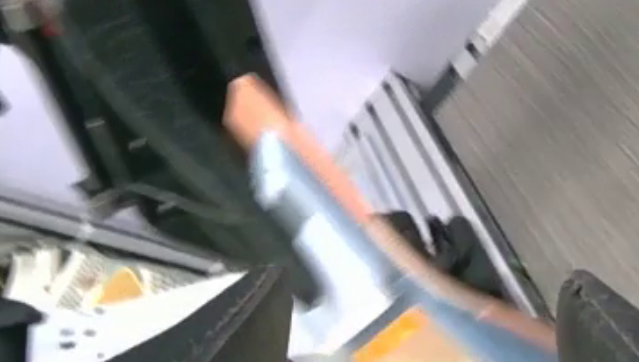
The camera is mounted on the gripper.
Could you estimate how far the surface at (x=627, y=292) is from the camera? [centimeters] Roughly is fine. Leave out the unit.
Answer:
50
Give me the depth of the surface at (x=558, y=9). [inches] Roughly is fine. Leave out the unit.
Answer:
25
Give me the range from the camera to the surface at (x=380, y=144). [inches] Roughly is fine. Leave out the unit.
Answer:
31
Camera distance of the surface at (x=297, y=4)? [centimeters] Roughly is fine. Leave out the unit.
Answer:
74
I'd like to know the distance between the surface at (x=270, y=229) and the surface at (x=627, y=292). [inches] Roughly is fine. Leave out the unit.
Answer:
13
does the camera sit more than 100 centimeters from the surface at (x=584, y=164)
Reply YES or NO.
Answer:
NO
